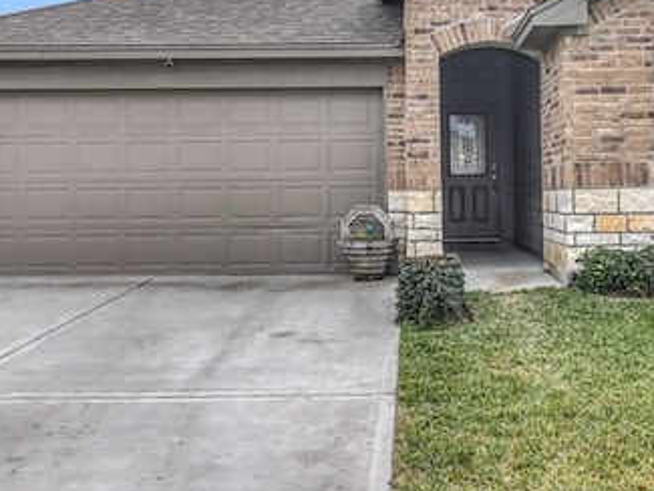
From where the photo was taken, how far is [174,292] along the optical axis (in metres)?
8.77

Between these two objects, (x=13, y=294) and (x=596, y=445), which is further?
(x=13, y=294)

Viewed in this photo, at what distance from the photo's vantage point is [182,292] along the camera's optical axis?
875 centimetres

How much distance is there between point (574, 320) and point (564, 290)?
1324 mm

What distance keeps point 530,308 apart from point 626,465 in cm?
353

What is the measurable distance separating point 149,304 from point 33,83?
3627mm

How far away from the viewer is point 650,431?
3.91 meters

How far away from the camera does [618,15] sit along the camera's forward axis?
303 inches

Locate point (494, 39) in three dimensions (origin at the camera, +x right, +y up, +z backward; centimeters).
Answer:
(203, 251, -926)

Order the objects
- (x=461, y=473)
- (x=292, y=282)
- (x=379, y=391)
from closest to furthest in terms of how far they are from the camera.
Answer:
1. (x=461, y=473)
2. (x=379, y=391)
3. (x=292, y=282)

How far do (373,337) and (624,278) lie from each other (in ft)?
8.95

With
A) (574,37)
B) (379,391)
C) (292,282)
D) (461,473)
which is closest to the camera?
(461,473)

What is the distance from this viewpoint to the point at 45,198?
10115 millimetres

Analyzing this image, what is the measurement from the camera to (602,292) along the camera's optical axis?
296 inches

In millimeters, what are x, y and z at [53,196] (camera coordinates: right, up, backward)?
(-3344, 630, -10102)

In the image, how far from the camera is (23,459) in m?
4.16

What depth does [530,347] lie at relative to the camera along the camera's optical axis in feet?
18.7

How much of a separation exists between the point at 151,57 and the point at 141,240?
2254 mm

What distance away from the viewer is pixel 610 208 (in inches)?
309

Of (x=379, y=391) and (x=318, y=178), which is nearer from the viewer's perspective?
(x=379, y=391)

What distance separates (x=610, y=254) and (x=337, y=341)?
3.08m

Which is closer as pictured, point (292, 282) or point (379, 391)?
point (379, 391)

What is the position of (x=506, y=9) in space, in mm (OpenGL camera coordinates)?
(2181, 2884, -9215)
